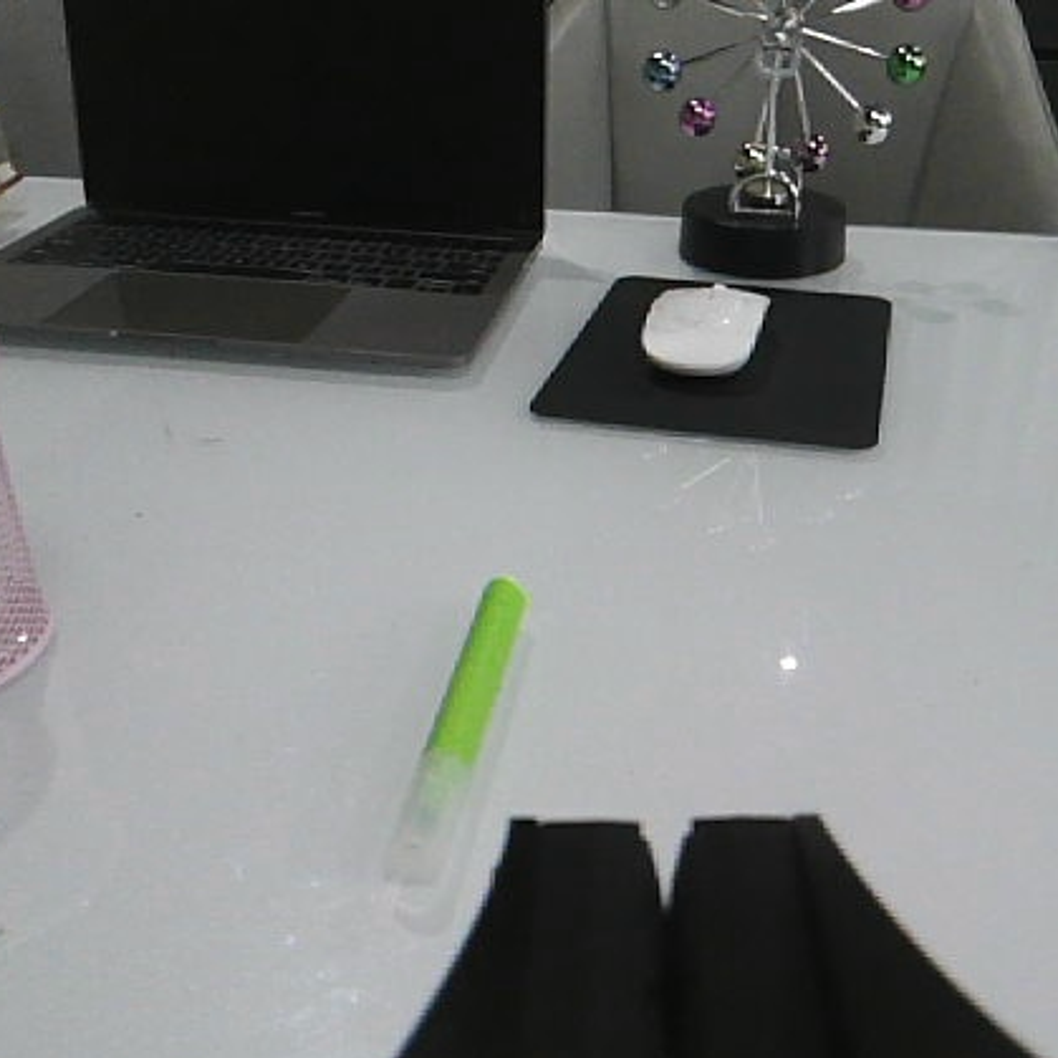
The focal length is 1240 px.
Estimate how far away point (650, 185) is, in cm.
102.5
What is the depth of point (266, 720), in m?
0.387
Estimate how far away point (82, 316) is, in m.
0.649
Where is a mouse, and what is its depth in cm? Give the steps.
Location: (700, 329)
Opposite edges: (648, 316), (753, 342)
Size in pixels = √((753 − 648)² + (342 − 316)²) = 108 px
Actual size ≈ 5.7 cm
Depth = focal length × actual size ÷ size in pixels = 1240 × 5.7 ÷ 108 = 65.4 cm
